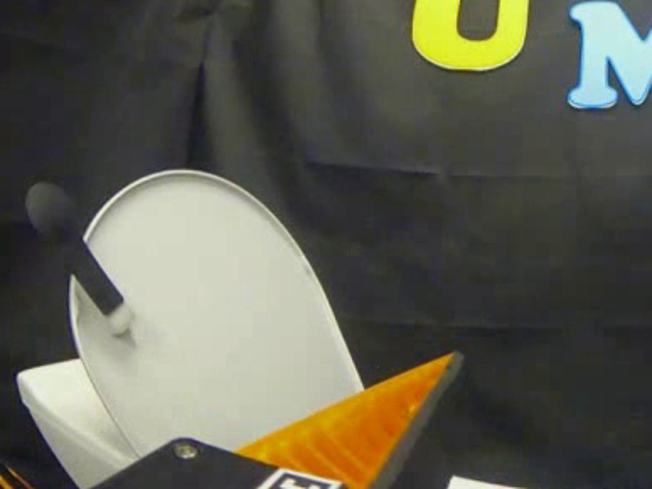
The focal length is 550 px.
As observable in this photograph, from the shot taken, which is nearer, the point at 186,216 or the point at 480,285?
the point at 186,216

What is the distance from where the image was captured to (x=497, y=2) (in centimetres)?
118.1

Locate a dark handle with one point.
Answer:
[76,260]

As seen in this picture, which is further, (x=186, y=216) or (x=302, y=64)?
(x=302, y=64)

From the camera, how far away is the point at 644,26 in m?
1.039

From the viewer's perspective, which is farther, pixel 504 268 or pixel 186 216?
pixel 504 268

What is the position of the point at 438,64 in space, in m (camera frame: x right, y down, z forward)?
(0.250, -0.481, 1.223)

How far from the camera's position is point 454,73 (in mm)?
1212

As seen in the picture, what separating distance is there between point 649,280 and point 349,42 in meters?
0.944

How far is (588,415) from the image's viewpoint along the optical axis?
3.662 feet

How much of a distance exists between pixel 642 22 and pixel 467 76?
46.0cm

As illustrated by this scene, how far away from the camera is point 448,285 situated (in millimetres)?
1206

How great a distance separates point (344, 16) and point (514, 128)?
52.9cm

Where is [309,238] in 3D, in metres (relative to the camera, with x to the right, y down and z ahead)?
(-0.039, -0.014, 1.281)

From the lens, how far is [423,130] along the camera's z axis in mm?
1228

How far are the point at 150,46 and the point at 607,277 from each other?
117.5cm

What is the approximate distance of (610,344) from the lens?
1.091m

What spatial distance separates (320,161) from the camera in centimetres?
127.3
